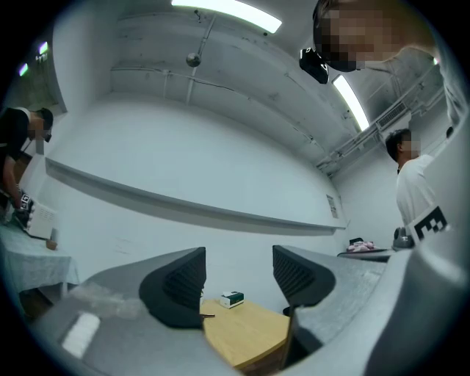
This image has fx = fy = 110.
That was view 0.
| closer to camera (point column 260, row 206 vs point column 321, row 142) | Point column 260, row 206 |
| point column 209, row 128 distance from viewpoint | 4.5 ft |
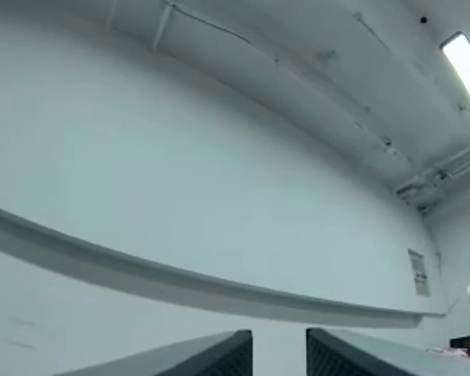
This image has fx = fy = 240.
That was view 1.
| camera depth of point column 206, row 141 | 5.4 ft |
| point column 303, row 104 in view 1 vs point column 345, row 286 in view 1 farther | Point column 303, row 104 in view 1 |
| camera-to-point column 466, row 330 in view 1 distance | 6.3 ft |
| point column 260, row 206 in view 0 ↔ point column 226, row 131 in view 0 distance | 3.9 ft |
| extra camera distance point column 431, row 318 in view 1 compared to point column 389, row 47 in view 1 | 1.7 ft |
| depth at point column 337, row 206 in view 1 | 6.7 ft |
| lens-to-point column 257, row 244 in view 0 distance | 3.6 ft |
